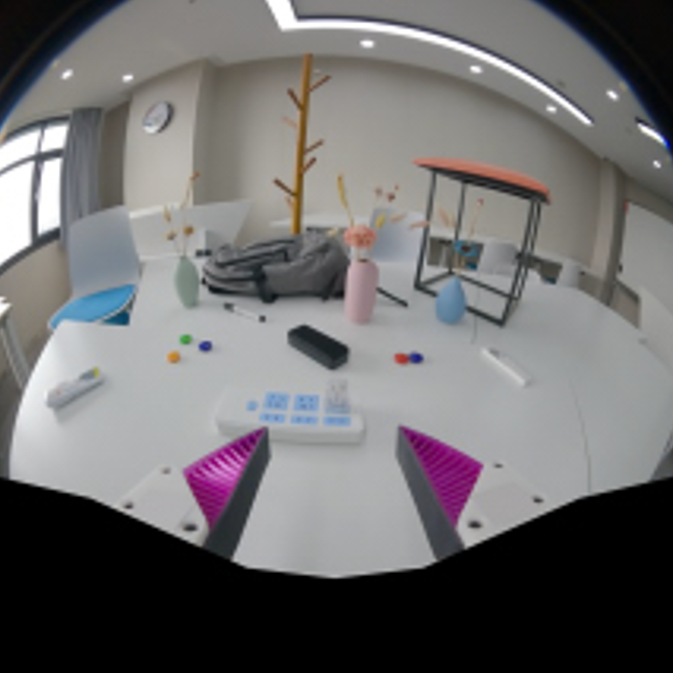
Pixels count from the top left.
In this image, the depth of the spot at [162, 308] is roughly 70.8 centimeters.
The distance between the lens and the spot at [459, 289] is 69.5 centimeters.
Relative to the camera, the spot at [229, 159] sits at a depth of 226.3 centimeters.
